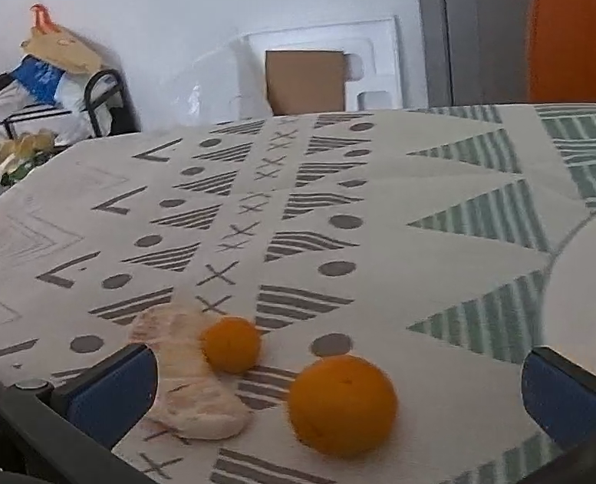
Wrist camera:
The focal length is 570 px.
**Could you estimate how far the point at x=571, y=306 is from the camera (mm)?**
195 mm.

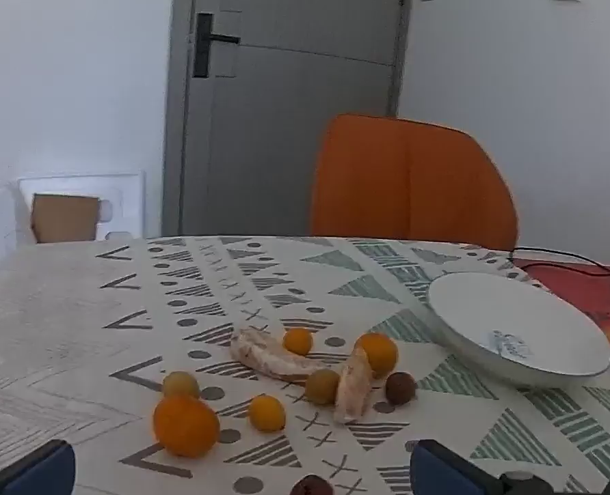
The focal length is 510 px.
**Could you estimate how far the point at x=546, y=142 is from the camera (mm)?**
1230 mm.

